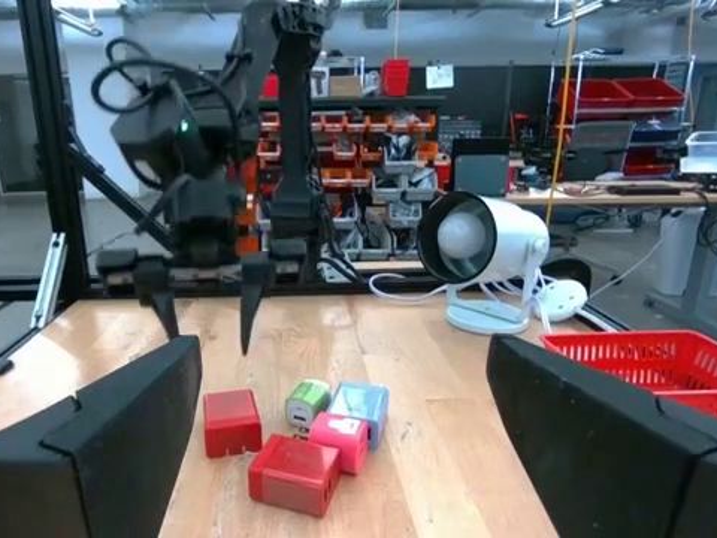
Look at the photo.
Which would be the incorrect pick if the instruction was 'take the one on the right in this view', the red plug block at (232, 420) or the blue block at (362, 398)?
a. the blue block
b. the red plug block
b.
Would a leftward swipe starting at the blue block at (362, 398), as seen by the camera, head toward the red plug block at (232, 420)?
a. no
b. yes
b.
